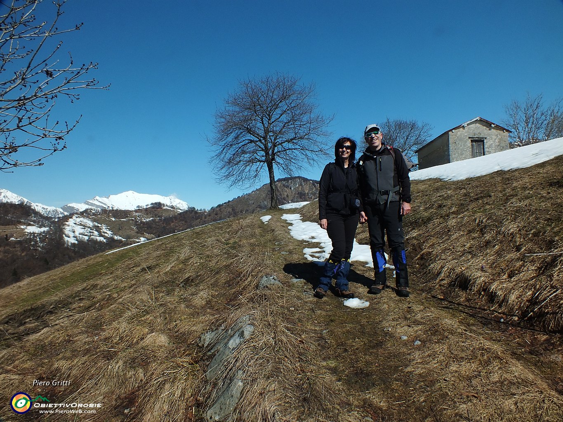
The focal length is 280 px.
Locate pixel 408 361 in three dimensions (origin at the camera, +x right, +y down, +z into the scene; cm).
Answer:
(115, 136, 249)

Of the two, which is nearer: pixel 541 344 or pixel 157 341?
pixel 541 344

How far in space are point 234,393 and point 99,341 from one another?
2.30 metres

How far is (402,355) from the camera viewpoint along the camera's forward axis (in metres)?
2.58

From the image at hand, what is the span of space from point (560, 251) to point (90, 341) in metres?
5.80

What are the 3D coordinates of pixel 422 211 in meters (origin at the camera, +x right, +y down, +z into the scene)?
(3.42, 0.01, 6.72)

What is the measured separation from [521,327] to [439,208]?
157 inches

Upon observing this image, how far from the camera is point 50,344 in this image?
3.85 m

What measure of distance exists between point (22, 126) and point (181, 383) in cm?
312

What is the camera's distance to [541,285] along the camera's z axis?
9.59 feet

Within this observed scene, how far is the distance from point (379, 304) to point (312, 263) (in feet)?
7.09

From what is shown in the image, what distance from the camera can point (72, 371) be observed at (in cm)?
308

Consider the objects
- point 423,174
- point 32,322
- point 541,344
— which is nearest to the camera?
point 541,344

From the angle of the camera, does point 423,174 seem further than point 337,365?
Yes

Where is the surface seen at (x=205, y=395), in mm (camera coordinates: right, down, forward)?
(-673, 1636, 2451)

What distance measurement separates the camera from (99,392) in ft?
8.90

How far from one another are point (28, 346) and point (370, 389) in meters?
4.58

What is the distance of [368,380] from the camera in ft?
7.70

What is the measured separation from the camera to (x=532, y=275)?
3144 mm

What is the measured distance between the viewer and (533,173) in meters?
5.90

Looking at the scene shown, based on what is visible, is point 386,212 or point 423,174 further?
point 423,174

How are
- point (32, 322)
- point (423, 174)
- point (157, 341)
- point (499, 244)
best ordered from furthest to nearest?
point (423, 174), point (32, 322), point (499, 244), point (157, 341)

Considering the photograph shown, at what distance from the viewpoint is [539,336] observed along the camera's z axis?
258 cm
